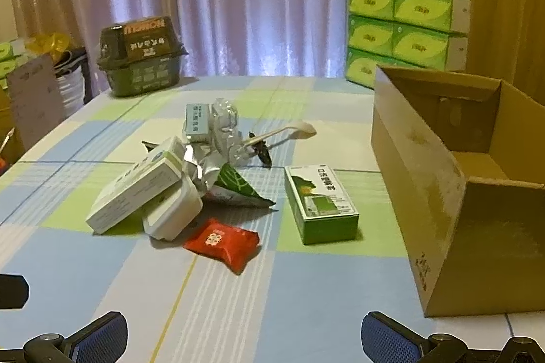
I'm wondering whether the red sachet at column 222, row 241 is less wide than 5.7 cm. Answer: Yes
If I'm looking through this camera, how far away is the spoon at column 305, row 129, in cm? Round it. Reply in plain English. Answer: From the lens, the spoon at column 305, row 129 is about 57 cm away.
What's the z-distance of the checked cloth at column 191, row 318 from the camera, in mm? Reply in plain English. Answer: Seen from the camera, the checked cloth at column 191, row 318 lies at a depth of 300 mm.
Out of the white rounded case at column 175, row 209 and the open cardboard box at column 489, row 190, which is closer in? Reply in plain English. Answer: Between the open cardboard box at column 489, row 190 and the white rounded case at column 175, row 209, the nearer to the camera turns out to be the open cardboard box.
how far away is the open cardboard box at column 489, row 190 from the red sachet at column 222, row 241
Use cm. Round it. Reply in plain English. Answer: The estimated distance from the open cardboard box at column 489, row 190 to the red sachet at column 222, row 241 is 24 cm.
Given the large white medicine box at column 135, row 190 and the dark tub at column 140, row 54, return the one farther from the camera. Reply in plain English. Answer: Of the large white medicine box at column 135, row 190 and the dark tub at column 140, row 54, the camera is farther from the dark tub.
